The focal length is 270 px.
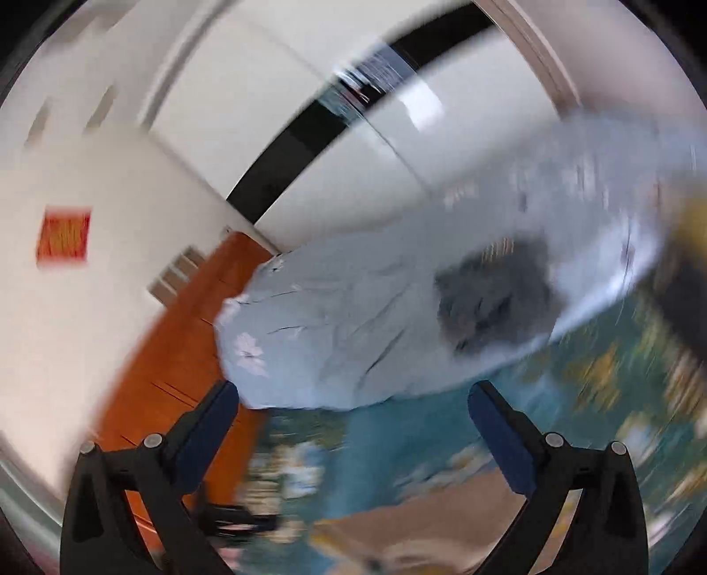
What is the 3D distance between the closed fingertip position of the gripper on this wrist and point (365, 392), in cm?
66.1

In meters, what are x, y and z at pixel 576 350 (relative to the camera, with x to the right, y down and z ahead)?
(0.438, 0.097, 0.387)

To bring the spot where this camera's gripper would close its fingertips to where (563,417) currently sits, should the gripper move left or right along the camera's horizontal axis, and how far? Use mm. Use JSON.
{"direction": "right", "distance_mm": 370}

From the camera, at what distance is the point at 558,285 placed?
0.44 meters

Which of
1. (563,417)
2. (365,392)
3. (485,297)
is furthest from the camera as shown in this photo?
(365,392)

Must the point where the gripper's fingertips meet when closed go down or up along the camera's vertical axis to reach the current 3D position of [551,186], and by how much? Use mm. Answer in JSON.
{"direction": "up", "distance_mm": 411}

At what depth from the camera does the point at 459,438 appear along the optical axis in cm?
49.5

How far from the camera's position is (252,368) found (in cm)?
91.5

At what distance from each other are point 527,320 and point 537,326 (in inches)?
0.90

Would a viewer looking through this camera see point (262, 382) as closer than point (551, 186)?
No

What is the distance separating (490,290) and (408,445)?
0.41 meters

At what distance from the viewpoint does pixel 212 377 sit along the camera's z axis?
3.066 ft

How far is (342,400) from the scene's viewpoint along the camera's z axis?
78.0 cm

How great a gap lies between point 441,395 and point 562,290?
0.38 m

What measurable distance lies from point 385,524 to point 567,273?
25.14 inches

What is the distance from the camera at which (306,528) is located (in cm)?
50.3

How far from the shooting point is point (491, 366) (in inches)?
21.03

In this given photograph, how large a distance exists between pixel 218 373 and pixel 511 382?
3.272 ft

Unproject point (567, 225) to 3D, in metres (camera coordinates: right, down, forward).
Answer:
(0.560, -0.193, 0.520)

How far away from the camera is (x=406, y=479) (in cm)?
51.0

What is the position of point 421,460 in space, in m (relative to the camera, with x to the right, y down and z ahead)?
(0.159, 0.364, 0.526)

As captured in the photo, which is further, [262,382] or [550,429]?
[262,382]

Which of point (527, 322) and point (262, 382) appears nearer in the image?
point (527, 322)

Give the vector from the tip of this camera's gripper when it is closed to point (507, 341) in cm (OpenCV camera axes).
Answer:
(30.5, 4.4, 33.8)

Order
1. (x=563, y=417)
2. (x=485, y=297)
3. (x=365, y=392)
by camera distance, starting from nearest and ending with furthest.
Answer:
1. (x=563, y=417)
2. (x=485, y=297)
3. (x=365, y=392)

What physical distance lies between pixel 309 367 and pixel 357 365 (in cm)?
16.4

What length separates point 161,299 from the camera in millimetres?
1054
